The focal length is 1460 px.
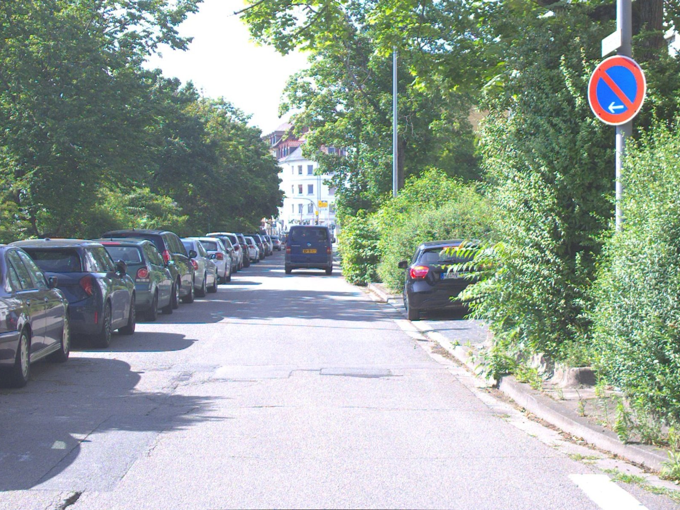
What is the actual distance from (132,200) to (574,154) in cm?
3071

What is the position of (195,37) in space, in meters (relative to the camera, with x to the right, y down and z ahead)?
(-3.24, -4.86, 32.67)

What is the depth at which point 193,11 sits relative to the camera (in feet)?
110

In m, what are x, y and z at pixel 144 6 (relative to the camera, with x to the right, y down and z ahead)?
(-4.44, -5.62, 33.04)

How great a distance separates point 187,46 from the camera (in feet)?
108

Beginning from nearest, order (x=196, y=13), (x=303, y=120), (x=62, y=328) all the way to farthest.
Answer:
(x=62, y=328), (x=196, y=13), (x=303, y=120)

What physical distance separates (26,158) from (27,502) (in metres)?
22.5

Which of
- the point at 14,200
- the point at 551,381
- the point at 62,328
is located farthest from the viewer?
the point at 14,200

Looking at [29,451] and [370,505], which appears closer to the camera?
[370,505]

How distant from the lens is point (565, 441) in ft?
36.2

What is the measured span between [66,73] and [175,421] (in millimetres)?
19317

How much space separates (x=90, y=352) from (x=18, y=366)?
5.02 m

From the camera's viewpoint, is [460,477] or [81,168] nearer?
[460,477]

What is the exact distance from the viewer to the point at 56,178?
31308 mm

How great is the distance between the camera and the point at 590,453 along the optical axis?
1040cm

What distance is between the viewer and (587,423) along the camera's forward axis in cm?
1130

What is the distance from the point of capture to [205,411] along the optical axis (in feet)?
42.0

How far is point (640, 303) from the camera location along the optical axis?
34.9 feet

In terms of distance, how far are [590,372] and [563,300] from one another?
82 cm

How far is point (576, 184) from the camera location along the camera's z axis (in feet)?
43.6

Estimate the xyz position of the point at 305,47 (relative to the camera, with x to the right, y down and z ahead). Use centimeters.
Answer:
(-48, -287, 2026)

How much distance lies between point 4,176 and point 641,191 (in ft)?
57.7

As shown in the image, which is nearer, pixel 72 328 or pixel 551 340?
pixel 551 340
